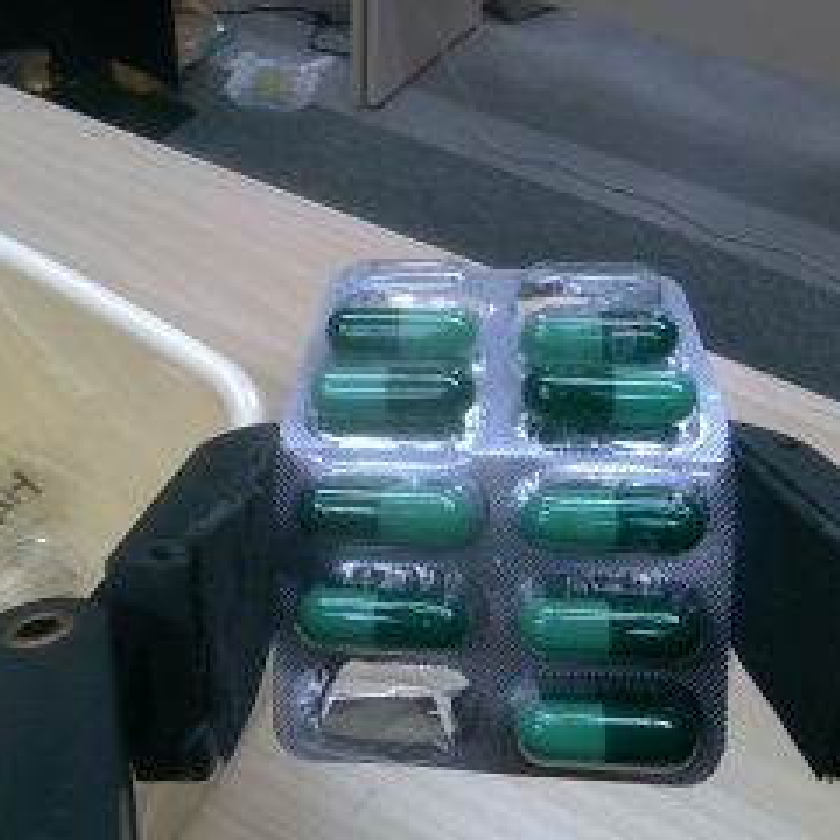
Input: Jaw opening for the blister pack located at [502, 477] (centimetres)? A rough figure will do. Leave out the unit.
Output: 5
